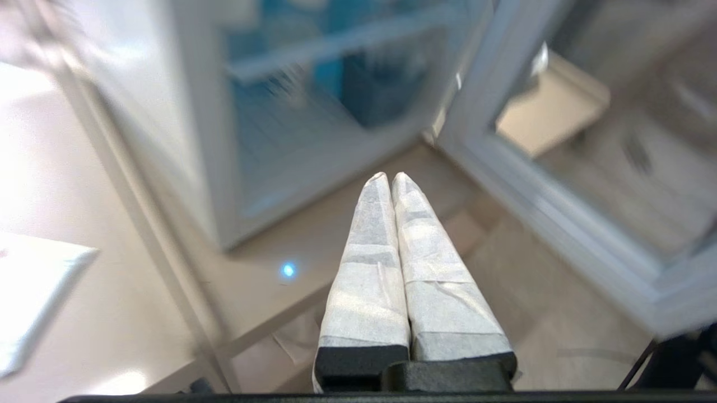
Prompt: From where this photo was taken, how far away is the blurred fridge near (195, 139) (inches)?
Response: 10.9in.

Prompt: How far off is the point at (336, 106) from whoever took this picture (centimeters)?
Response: 52.5cm.

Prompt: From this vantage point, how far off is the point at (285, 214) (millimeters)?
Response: 455mm.

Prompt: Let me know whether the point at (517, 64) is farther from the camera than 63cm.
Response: No.

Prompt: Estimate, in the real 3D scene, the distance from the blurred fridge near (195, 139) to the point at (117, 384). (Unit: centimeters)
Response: 23.1cm.

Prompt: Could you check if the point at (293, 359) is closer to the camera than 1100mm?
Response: Yes.

